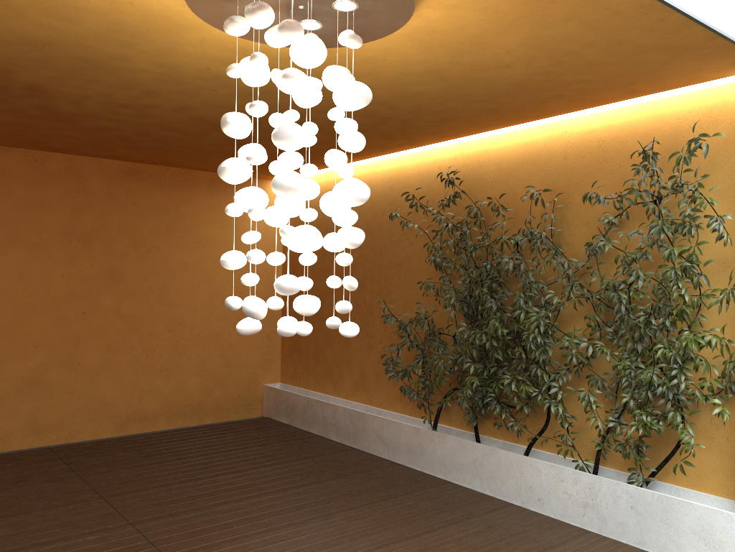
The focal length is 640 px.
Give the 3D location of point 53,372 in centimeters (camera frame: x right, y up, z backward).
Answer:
(-322, -99, -653)

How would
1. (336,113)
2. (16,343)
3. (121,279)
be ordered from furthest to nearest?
(121,279) > (16,343) > (336,113)

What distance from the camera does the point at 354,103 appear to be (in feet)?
8.51

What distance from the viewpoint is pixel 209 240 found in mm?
7595

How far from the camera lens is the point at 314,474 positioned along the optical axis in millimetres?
5642

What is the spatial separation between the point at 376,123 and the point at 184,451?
146 inches

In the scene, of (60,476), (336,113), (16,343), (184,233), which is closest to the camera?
(336,113)

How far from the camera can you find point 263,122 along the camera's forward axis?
17.0 feet

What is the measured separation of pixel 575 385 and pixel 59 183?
5362mm

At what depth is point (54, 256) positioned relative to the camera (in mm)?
6534

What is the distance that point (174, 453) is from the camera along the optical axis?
6229 mm

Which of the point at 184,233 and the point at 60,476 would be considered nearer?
the point at 60,476

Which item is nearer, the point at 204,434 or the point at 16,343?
the point at 16,343

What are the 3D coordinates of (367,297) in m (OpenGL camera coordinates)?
(0.00, -0.23, -6.83)

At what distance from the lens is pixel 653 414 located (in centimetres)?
416

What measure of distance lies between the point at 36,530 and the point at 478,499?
10.5 feet

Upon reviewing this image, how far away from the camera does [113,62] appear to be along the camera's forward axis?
3766 millimetres

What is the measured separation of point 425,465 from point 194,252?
12.0ft

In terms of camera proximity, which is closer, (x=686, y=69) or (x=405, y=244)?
(x=686, y=69)

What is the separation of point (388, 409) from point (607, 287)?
275cm

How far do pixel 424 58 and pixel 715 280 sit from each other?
7.58 ft

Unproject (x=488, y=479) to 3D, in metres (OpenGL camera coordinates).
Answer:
(0.98, -1.64, -5.15)

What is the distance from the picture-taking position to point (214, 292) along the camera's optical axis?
7.63 m
